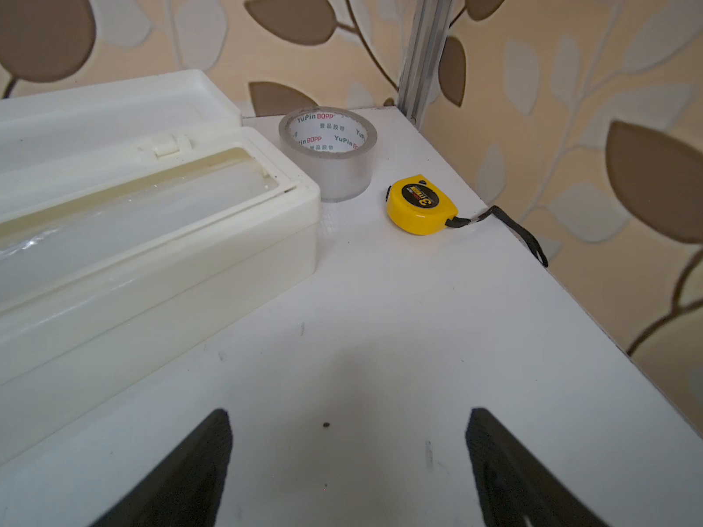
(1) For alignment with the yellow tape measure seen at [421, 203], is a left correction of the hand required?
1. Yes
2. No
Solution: 2.
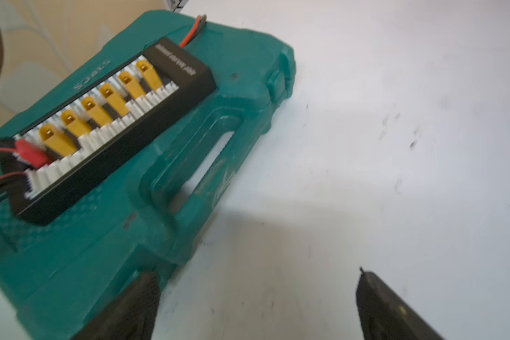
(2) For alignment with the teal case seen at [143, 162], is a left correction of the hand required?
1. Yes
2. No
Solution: 1.
